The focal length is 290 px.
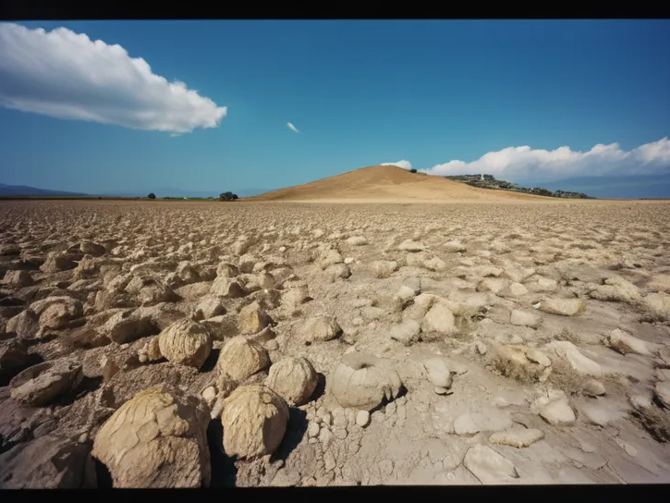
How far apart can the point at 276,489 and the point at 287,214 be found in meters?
12.0

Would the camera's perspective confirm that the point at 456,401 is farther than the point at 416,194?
No

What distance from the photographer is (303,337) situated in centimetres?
193

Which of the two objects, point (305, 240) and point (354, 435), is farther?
point (305, 240)

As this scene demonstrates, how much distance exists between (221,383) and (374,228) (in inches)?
237

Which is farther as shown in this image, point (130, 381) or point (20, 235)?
point (20, 235)

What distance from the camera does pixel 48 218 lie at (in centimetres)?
1026

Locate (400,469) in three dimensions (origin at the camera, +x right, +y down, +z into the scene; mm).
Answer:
(245, 811, 1059)

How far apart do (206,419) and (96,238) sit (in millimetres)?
6303

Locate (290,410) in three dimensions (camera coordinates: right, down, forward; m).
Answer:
(-0.21, 0.74, 1.33)

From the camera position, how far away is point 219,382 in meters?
1.49

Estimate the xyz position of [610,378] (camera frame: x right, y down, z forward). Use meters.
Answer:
(1.42, 0.66, 1.46)

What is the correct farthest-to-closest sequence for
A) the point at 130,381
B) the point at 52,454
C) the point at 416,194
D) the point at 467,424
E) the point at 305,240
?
1. the point at 416,194
2. the point at 305,240
3. the point at 130,381
4. the point at 467,424
5. the point at 52,454

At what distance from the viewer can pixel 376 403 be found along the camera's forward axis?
129 cm

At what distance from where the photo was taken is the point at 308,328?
6.42 feet

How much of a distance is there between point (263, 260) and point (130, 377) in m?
2.37

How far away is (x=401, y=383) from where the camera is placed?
55.7 inches

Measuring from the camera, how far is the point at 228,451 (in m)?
1.09

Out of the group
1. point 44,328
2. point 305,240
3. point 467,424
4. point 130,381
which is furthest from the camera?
point 305,240

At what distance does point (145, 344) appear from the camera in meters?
1.78

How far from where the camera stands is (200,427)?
1.07 meters

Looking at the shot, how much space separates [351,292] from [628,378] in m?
1.89

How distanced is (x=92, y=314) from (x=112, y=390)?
113cm
